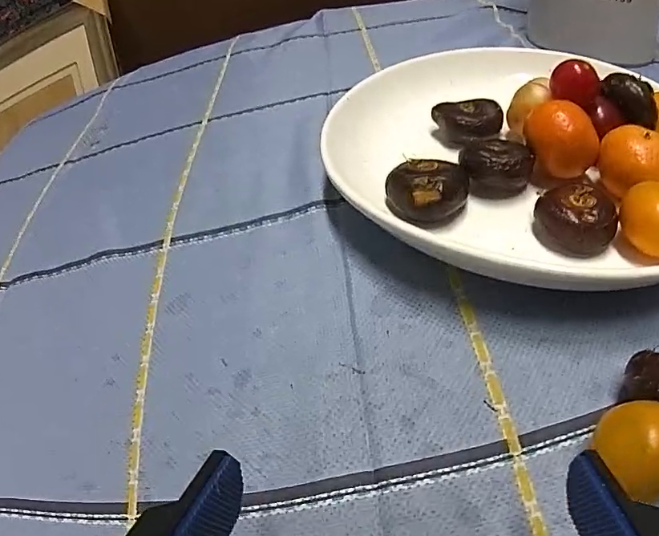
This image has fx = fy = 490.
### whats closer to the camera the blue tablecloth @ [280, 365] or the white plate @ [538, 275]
the white plate

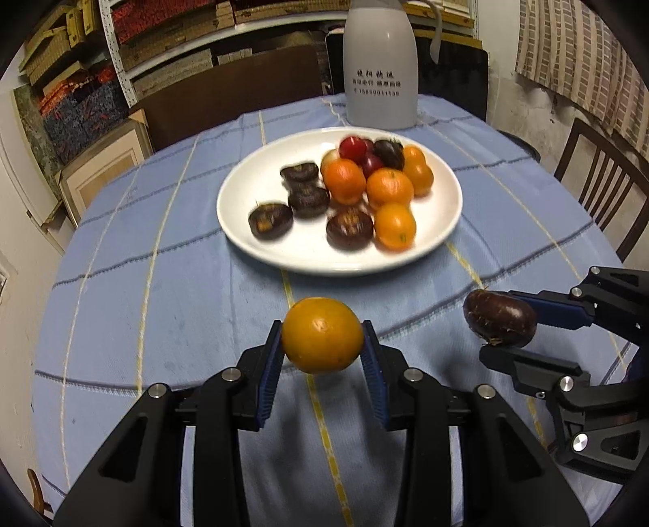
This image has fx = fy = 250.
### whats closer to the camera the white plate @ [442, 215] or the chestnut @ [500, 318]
the chestnut

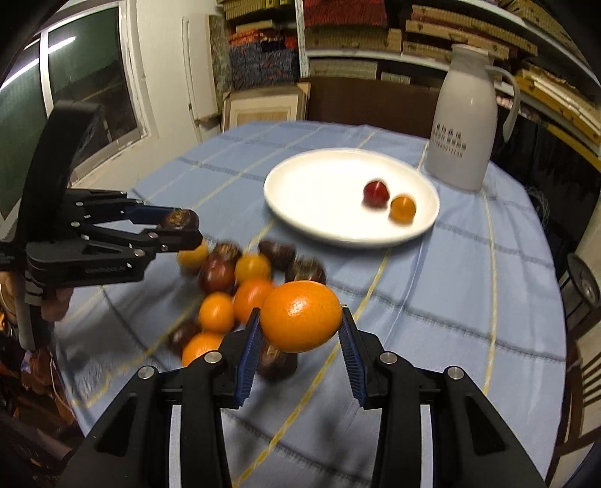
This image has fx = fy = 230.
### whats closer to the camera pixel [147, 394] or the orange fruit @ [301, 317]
pixel [147, 394]

